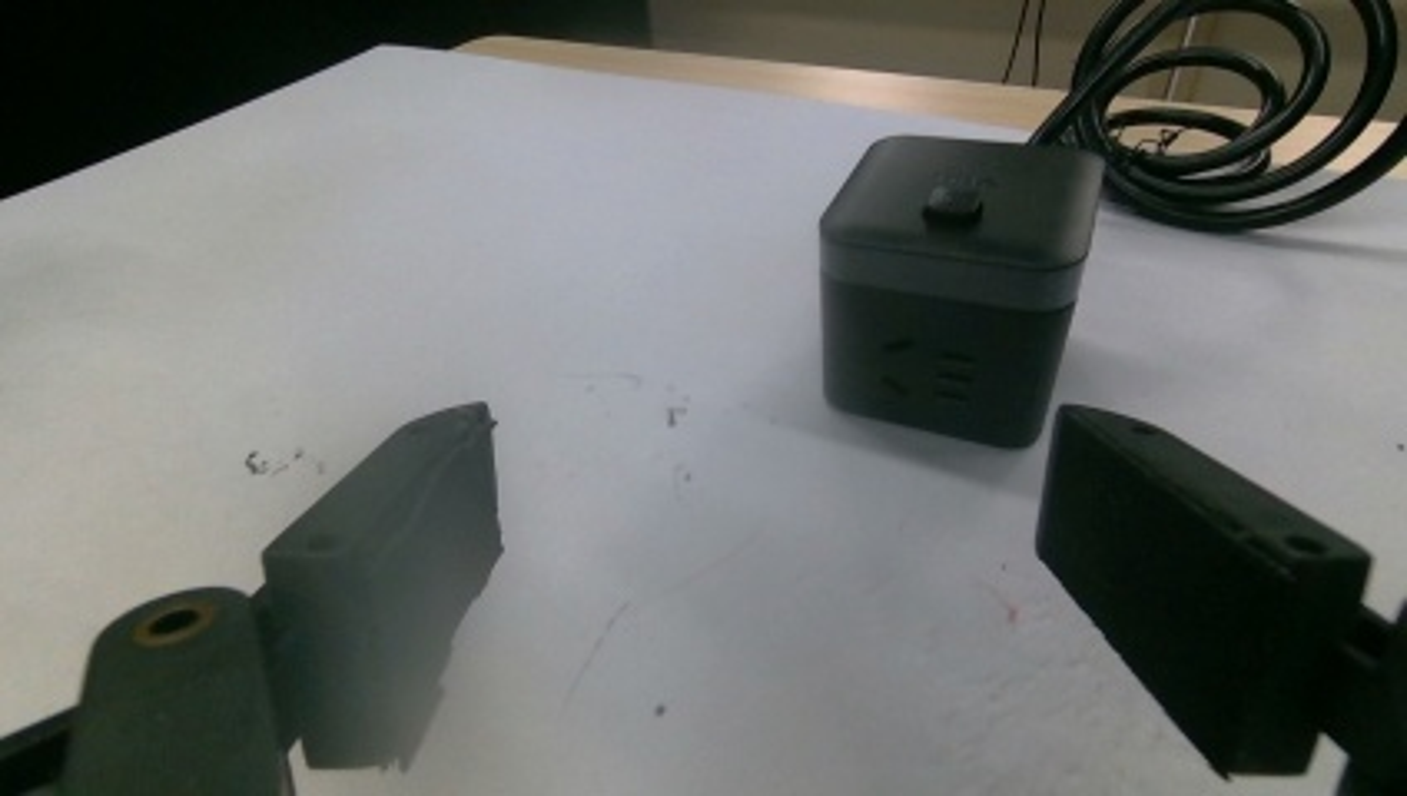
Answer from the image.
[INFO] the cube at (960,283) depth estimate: 16.0 cm
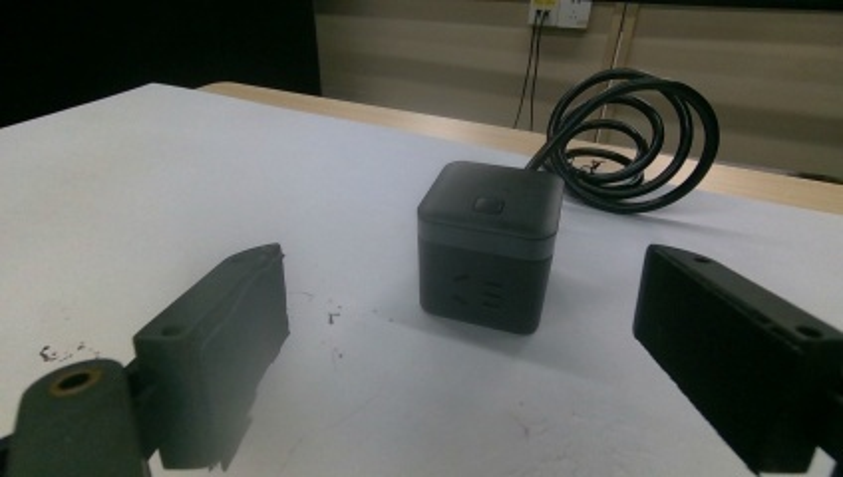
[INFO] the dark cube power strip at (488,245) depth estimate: 17.8 cm
